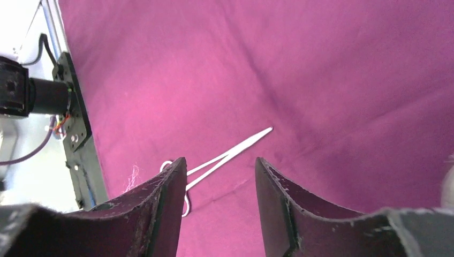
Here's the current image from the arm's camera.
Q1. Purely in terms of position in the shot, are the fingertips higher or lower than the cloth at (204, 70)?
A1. In the shot, the fingertips appear lower than the cloth at (204, 70).

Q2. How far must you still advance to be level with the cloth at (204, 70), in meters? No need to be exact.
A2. The forward distance from the fingertips along the gripper's pointing direction to the cloth at (204, 70) is 0.14 m.

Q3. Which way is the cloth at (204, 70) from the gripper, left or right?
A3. Horizontally, the cloth at (204, 70) is offset from the gripper to the left.

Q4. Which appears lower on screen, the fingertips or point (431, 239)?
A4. Point (431, 239) is lower in the image.

